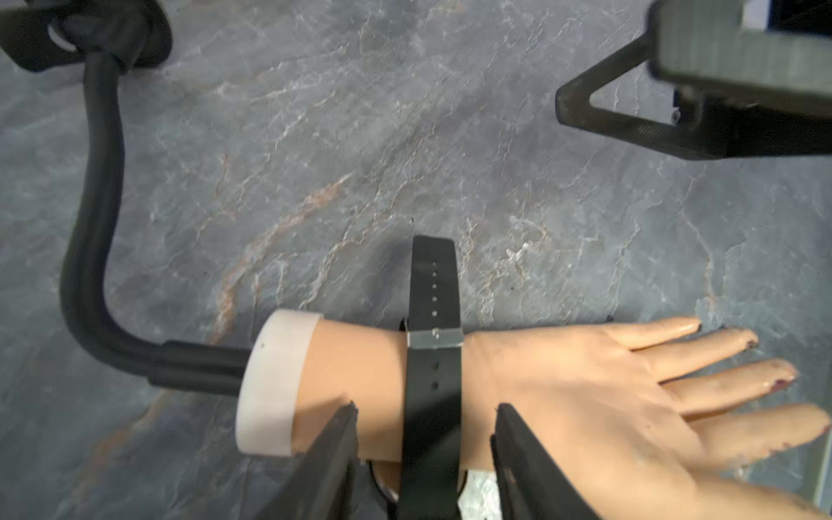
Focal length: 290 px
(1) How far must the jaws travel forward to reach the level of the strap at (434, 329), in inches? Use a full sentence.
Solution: Depth-wise, along the approach, the strap at (434, 329) lies in front of the fingers by 0.9 in.
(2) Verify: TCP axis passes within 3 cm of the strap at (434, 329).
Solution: Yes
